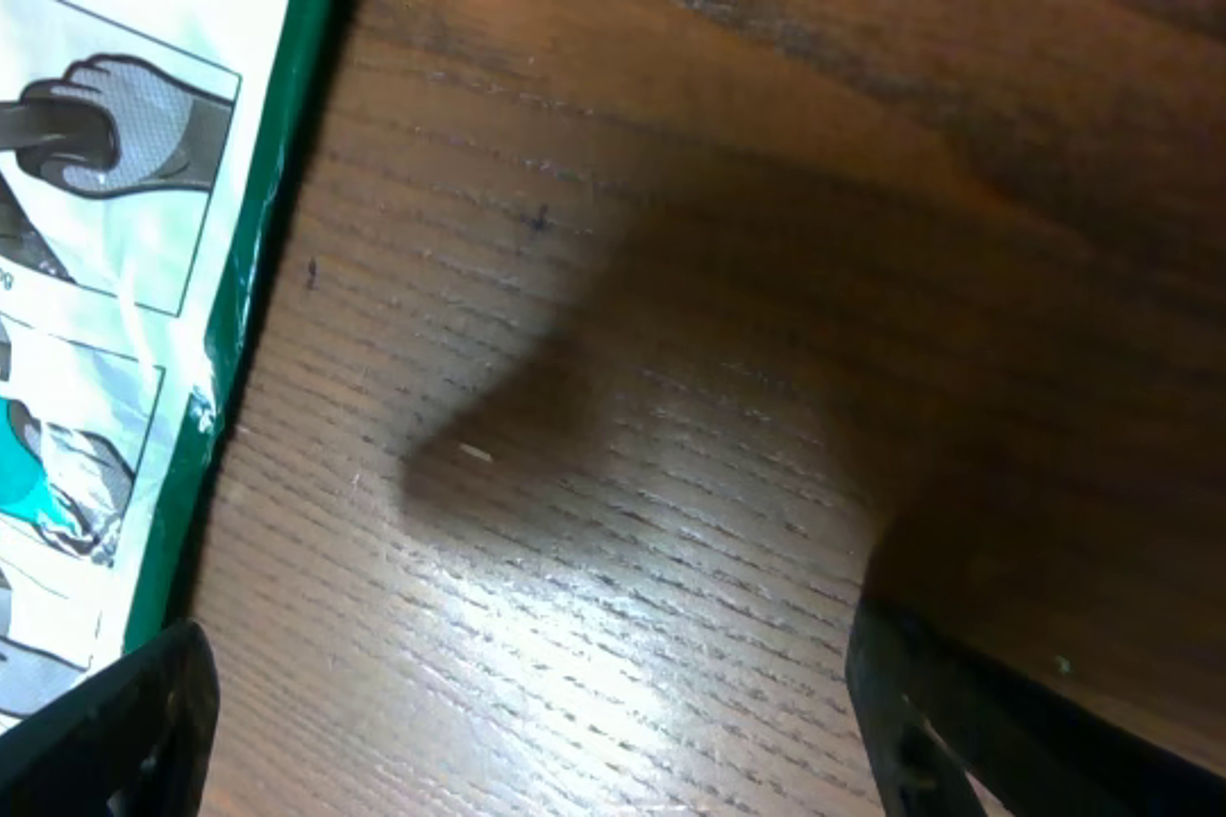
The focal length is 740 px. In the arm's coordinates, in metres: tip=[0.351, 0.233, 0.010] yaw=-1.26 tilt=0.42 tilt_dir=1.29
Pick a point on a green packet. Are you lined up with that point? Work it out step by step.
Green packet: pixel (48, 137)
Where the gripper would land: (560, 605)
Gap right in the image ≈ -0.075 m
Gap up in the image ≈ 0.070 m
Image right, in the arm's axes = (cos(yaw), sin(yaw)) = (cos(-1.26), sin(-1.26)) = (0.306, -0.952)
Image up, in the arm's axes = (-sin(yaw), cos(yaw)) = (0.952, 0.306)
Move = gap right · image right + gap up · image up = -0.075 · (0.306, -0.952) + 0.070 · (0.952, 0.306) = (0.044, 0.093) m
Goal = tip + move = (0.351, 0.233) + (0.044, 0.093) = (0.395, 0.326) m
Length of the move = √(0.044² + 0.093²) = 0.103 m
Lined up (within 0.02 m)? 0.103 ≥ 0.02, so no
